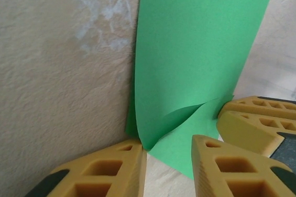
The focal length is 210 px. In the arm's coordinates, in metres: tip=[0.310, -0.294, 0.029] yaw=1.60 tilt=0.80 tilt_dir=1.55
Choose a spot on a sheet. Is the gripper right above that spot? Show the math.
Sheet: at (204, 24)
Where the gripper would land: (152, 133)
Gap right in the image ≈ 0.034 m
Gap up in the image ≈ 0.048 m
Image right, in the arm's axes = (cos(yaw), sin(yaw)) = (cos(1.60), sin(1.60)) = (-0.029, 1.000)
Image up, in the arm's axes = (-sin(yaw), cos(yaw)) = (-1.000, -0.029)
Move = gap right * image right + gap up * image up = 0.034 * (-0.029, 1.000) + 0.048 * (-1.000, -0.029) = (-0.049, 0.033) m
New position = tip + move = (0.310, -0.294) + (-0.049, 0.033) = (0.261, -0.261) m
Length of the move = sqrt((-0.049)^2 + 0.033^2) = 0.059 m
Lined up (within 0.02 m)? 0.059 >= 0.02, so no
